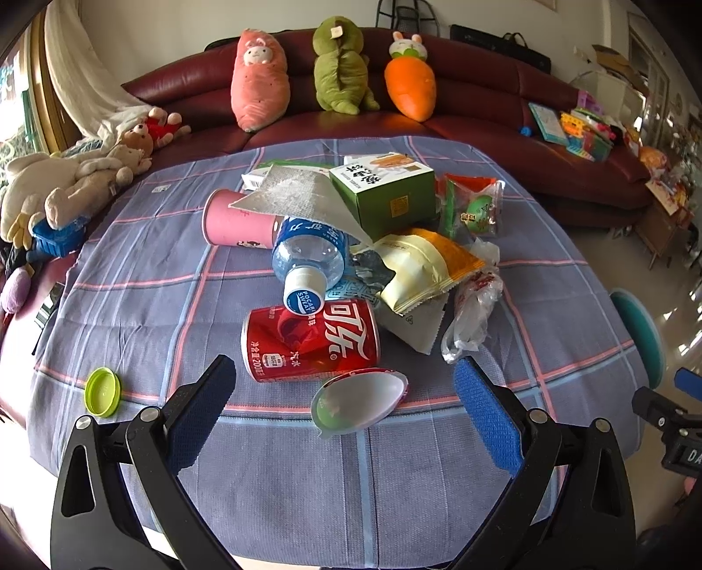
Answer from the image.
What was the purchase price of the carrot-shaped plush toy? The photo does not show what the carrot-shaped plush toy cost, so I cannot tell.
Next, the distance between the yellow snack bag at pixel (428, 267) and the red sofa at pixel (482, 109). Reply in plain English. Going straight from the yellow snack bag at pixel (428, 267) to the red sofa at pixel (482, 109) covers 139.8 centimeters.
Given the white jelly cup at pixel (357, 405) and the surface at (186, 330), return the one closer to the camera. Reply in plain English. Between the white jelly cup at pixel (357, 405) and the surface at (186, 330), the one more in the foreground is the white jelly cup at pixel (357, 405).
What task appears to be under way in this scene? Sorting or clearing items from a table
Depth check: which is nearer the camera, the pink paper cup at pixel (237, 224) or the red sofa at pixel (482, 109)? Reply in plain English. Between the red sofa at pixel (482, 109) and the pink paper cup at pixel (237, 224), the nearer to the camera turns out to be the pink paper cup.
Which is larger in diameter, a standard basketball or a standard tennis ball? A standard basketball is larger in diameter than a standard tennis ball.
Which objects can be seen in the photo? Red can, plastic bottle, pink cup, green box, snack packaging, plush toys, sofa, tablecloth, gripper jaws
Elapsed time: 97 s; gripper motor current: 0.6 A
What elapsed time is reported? The reported elapsed time is 97 s.
Going by depth from the camera, is the red cola can at pixel (310, 342) the nearer one relative to the yellow snack bag at pixel (428, 267)? Reply YES or NO. YES
